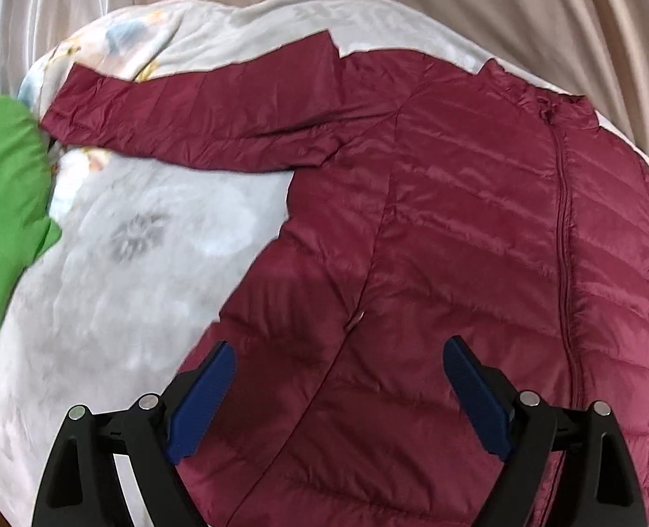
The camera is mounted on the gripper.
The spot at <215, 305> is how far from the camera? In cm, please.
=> 19.1 centimetres.
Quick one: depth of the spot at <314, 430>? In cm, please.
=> 13.8 centimetres.
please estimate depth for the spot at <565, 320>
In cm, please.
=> 17.4 centimetres.
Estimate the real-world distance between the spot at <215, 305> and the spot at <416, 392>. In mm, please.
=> 142 millimetres.
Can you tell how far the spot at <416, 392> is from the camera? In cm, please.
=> 15.0 centimetres.
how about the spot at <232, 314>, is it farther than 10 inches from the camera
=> Nope.
